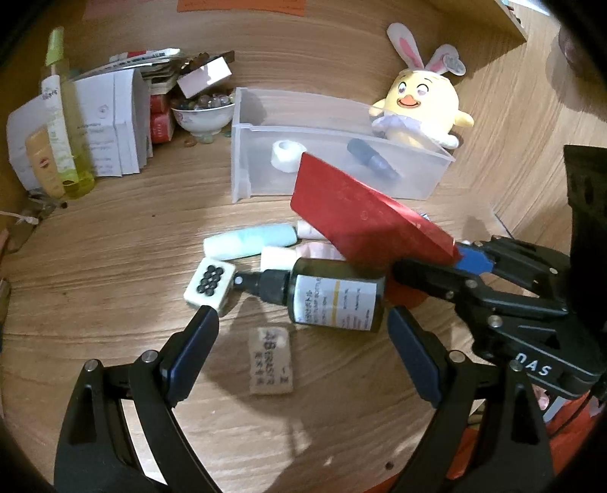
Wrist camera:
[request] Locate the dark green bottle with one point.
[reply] column 334, row 299
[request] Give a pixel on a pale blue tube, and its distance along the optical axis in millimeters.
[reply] column 250, row 241, 170 mm
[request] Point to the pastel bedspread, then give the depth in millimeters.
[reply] No pastel bedspread in view, so I can't say.
